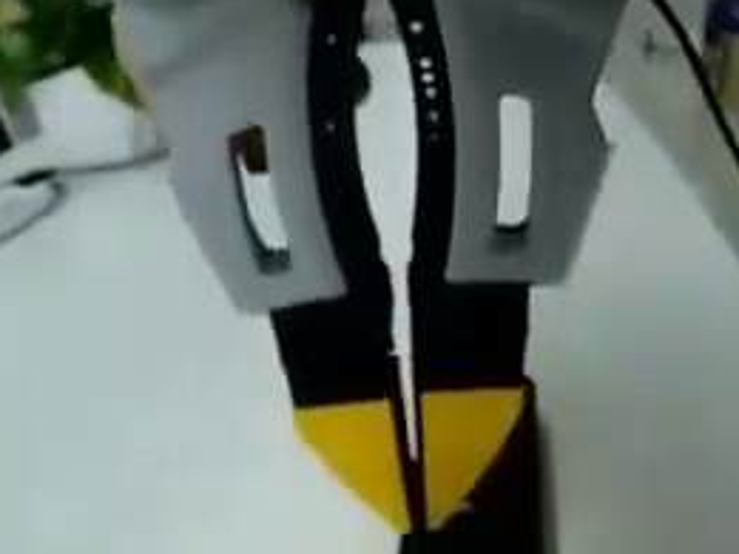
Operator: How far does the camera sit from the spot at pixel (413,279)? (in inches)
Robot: 4.5 in
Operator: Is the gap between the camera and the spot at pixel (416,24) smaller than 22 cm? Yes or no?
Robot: yes
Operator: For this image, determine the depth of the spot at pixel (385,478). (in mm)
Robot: 126 mm
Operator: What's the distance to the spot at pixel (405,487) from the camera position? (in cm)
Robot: 12.8 cm
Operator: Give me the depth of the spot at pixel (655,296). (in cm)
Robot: 25.9 cm
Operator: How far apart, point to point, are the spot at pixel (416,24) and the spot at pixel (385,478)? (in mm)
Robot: 93 mm
